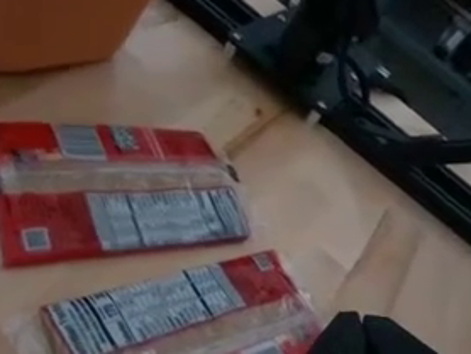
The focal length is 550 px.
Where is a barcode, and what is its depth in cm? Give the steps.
Pixel: (78, 138)
Opposite edges: (58, 142), (100, 142)
Span in the image = 100 - 58 = 42 px
Physical span ≈ 2.6 cm
Distance = focal length * physical span / span in the image = 550 * 2.6 / 42 = 34.0 cm
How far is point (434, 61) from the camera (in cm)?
305.5
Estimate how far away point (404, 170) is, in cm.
56.7
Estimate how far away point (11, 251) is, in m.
0.29
